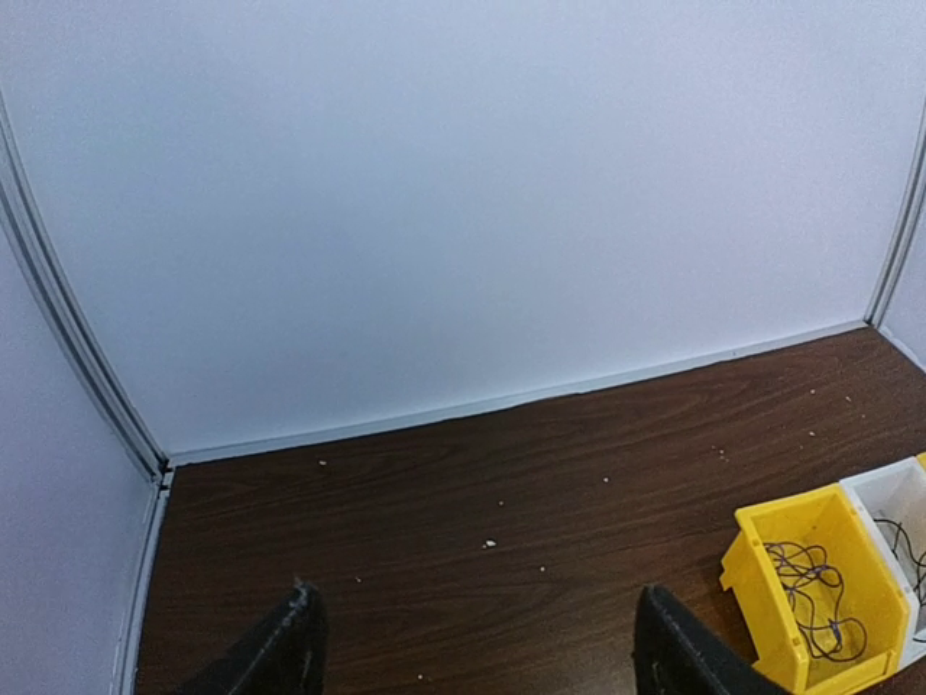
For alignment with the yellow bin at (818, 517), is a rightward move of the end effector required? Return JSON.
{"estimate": true}
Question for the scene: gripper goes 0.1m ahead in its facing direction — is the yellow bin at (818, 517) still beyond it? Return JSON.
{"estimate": true}
